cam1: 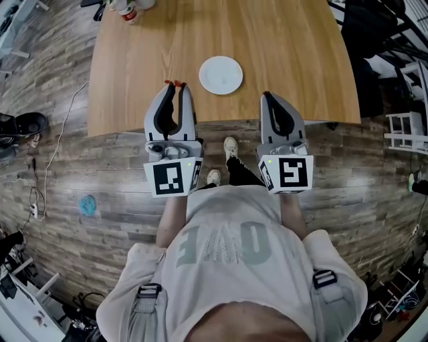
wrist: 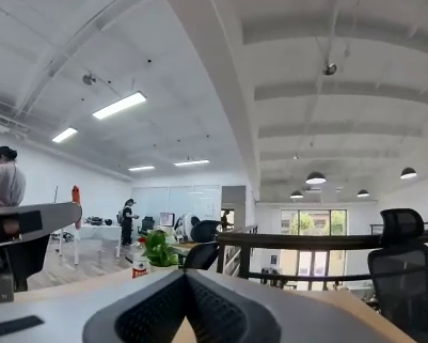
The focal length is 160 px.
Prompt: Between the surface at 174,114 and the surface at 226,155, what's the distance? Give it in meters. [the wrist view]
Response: 3.05 m

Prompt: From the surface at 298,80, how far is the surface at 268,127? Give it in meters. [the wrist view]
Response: 1.80 m

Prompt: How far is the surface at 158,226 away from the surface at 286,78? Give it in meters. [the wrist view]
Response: 6.02 m

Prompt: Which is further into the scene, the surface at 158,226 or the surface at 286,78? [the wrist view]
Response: the surface at 158,226

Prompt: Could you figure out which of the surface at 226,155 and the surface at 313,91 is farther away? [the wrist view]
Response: the surface at 226,155

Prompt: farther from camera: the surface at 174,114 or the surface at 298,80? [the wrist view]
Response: the surface at 174,114

